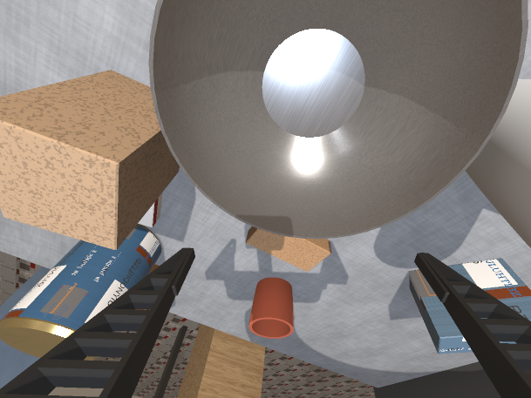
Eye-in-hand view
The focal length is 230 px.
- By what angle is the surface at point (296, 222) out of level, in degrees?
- 83°.
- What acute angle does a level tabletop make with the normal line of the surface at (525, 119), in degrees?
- 6°.
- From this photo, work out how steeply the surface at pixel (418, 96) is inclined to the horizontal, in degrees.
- 51°.
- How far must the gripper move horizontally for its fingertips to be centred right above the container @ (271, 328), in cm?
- 20.8 cm.
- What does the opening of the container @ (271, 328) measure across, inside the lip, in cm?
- 4.4 cm.
